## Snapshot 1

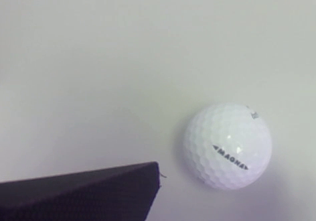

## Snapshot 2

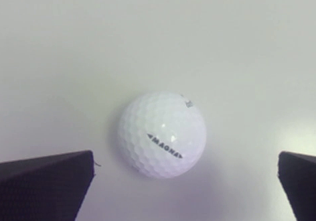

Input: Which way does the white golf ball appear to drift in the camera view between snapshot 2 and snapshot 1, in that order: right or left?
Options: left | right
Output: right
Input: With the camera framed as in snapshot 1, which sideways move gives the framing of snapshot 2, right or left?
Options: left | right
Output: right
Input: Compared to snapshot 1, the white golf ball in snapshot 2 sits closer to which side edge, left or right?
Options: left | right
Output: left
